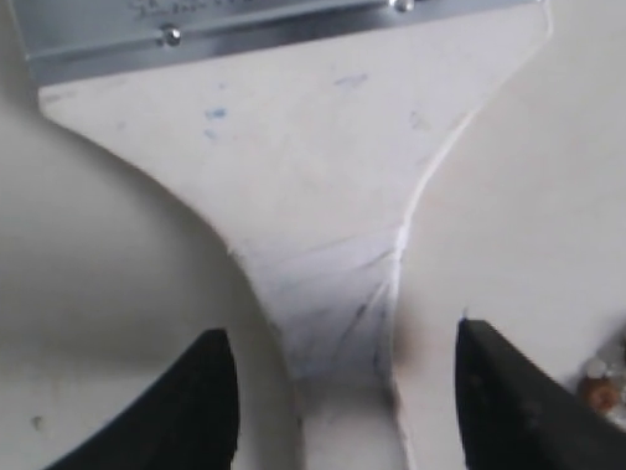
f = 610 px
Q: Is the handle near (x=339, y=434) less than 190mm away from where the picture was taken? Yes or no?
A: Yes
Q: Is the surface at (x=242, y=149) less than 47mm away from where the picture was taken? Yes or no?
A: No
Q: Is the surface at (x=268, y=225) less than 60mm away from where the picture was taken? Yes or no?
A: No
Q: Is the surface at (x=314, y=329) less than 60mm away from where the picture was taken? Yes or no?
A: No
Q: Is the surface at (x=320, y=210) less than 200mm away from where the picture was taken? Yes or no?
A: Yes
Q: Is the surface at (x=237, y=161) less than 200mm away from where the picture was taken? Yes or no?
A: Yes
